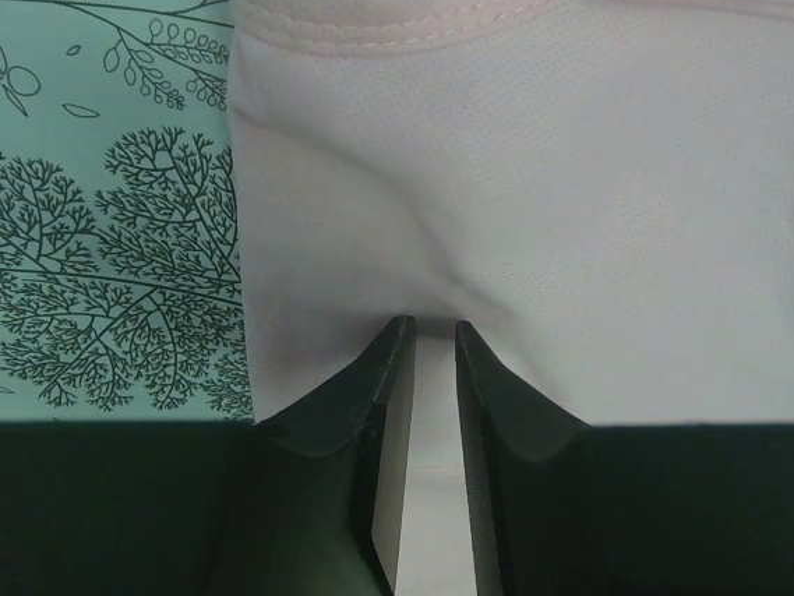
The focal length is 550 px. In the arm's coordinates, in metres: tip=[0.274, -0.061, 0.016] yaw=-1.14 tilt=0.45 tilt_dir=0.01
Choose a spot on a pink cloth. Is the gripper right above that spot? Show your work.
Pink cloth: pixel (558, 177)
Where the gripper would land: (426, 321)
Offset right in the image ≈ 0.032 m
Offset up in the image ≈ 0.041 m
Image right, in the arm's axes = (cos(yaw), sin(yaw)) = (cos(-1.14), sin(-1.14)) = (0.418, -0.909)
Image up, in the arm's axes = (-sin(yaw), cos(yaw)) = (0.909, 0.418)
Move = offset right × image right + offset up × image up = 0.032 × (0.418, -0.909) + 0.041 × (0.909, 0.418) = (0.051, -0.012) m
Target = tip + move = (0.274, -0.061) + (0.051, -0.012) = (0.325, -0.073) m
Distance to move = √(0.051² + (-0.012)²) = 0.052 m
Lined up (within 0.02 m)? 0.052 ≥ 0.02, so no
